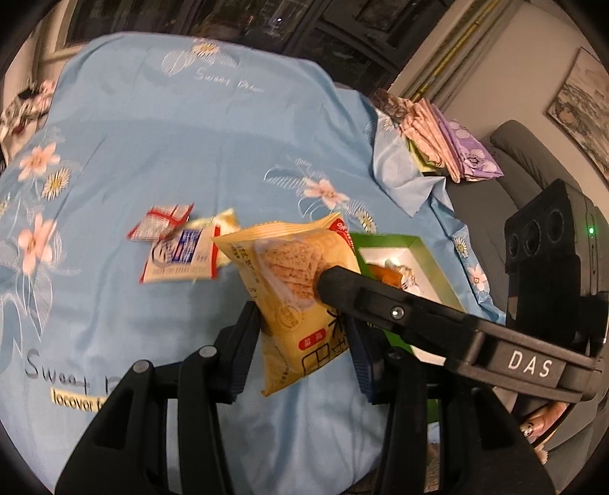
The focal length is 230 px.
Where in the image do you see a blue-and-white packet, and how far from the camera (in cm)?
(182,255), 22.6 cm

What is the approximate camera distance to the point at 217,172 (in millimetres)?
371

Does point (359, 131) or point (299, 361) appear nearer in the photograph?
point (299, 361)

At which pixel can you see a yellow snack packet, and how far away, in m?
(293,281), 0.104 m

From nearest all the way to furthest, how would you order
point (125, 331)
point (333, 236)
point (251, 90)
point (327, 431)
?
point (333, 236) → point (125, 331) → point (327, 431) → point (251, 90)

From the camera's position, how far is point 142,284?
20.8cm

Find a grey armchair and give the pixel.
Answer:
[525,160]

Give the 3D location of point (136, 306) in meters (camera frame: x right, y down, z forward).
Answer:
(-0.174, 0.059, 0.190)

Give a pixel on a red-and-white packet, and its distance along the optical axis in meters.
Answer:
(163, 224), 0.229 meters

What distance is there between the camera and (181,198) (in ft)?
0.986

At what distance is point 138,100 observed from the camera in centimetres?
33.7

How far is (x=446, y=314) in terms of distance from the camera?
65 mm

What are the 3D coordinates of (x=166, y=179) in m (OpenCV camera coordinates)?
(-0.216, -0.109, 0.307)

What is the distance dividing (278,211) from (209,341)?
0.778 feet

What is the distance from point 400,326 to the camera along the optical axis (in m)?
0.078

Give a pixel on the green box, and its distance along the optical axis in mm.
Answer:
[384, 240], 363 mm

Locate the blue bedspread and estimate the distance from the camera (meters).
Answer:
(152, 133), 0.352 meters

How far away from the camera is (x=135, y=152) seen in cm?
30.5

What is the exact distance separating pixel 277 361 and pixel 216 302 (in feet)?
0.511

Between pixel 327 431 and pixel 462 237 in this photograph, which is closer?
pixel 327 431

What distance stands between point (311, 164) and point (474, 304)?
0.606m

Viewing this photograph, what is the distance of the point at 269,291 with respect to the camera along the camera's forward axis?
0.334 feet

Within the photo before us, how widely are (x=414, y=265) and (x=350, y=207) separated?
179mm
